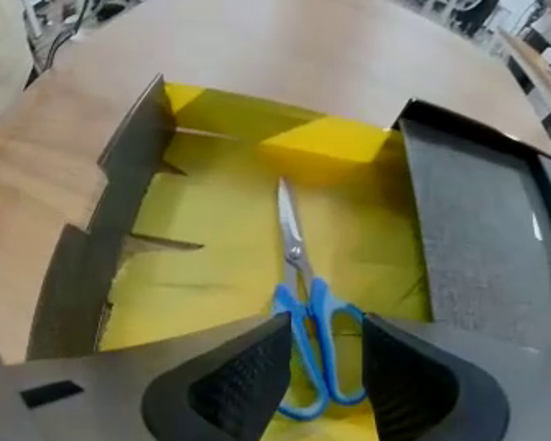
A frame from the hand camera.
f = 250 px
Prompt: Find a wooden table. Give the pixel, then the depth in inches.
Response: <263, 27>, 11.1 in

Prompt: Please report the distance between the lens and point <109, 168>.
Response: It's roughly 5.0 in from the lens.

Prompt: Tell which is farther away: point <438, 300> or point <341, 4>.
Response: Point <341, 4>, it's more distant.

